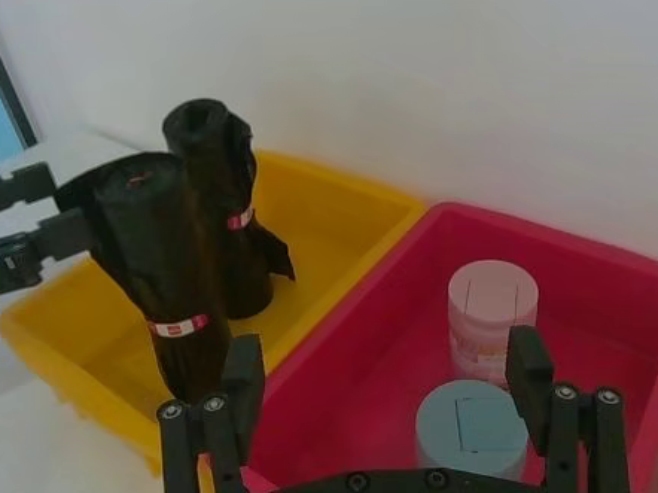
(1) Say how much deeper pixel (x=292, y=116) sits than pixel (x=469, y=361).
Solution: 6.2 inches
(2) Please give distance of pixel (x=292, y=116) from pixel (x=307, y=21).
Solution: 3.5 inches
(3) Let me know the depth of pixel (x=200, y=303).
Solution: 13.4 inches
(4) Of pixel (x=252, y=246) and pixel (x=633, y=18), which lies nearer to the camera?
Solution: pixel (x=633, y=18)
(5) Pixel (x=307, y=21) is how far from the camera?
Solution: 16.8 inches
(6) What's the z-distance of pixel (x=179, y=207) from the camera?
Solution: 12.2 inches
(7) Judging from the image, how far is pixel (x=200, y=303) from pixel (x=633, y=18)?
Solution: 11.1 inches
